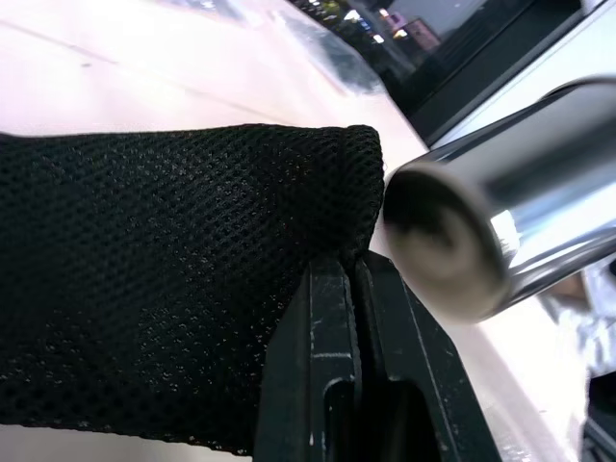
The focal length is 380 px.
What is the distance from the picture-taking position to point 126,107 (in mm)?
217

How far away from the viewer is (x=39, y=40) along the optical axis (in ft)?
0.66

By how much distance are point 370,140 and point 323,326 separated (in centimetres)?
6.7

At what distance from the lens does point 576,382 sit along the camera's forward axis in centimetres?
51.9

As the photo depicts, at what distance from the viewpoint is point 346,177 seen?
0.11 m

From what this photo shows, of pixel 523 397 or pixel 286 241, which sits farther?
pixel 523 397

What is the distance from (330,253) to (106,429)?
6.3 centimetres

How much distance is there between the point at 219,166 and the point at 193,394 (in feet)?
0.22

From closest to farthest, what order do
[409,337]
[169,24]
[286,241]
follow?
[409,337], [286,241], [169,24]

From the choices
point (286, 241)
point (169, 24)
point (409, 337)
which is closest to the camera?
point (409, 337)

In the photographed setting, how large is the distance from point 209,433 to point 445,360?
52 millimetres

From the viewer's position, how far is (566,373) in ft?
1.69

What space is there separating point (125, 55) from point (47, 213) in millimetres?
179

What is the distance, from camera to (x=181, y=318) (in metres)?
0.10

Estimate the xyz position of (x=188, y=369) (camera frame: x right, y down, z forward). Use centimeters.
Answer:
(-2.8, 3.2, 8.7)

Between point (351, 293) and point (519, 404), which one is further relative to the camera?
point (519, 404)

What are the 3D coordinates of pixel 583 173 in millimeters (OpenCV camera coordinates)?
(68, -14, 93)

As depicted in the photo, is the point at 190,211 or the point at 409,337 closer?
the point at 409,337

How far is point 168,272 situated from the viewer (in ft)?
0.34

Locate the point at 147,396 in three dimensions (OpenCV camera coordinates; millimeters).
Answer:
(-36, 37, 84)

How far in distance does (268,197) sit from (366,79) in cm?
56.8

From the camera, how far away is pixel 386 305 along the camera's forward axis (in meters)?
0.07

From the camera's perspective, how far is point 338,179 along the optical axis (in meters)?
0.11
